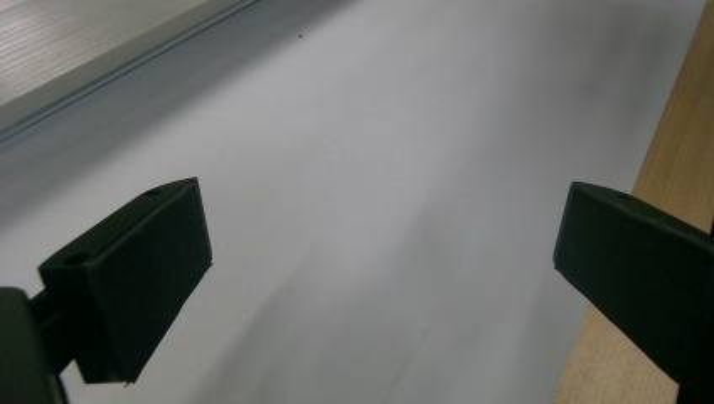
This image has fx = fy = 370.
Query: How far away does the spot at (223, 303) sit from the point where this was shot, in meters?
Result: 0.130
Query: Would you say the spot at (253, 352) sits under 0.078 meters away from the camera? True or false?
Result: False
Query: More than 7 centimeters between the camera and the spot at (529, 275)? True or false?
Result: True
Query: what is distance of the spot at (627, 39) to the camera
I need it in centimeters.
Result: 24.5
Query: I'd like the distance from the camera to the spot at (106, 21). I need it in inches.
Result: 7.5
